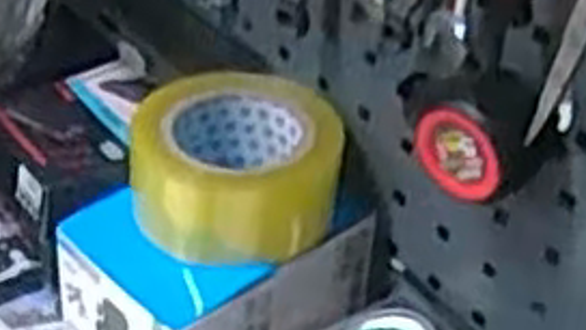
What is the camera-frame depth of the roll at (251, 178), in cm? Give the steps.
Edges: (129, 166), (342, 166)
Physical span across the line of sight ~ 12.7 cm
Span in pixels = 342 - 129 = 213 px
Focal length ~ 1400 px
Depth = focal length * physical span / span in pixels = 1400 * 12.7 / 213 = 83.5 cm
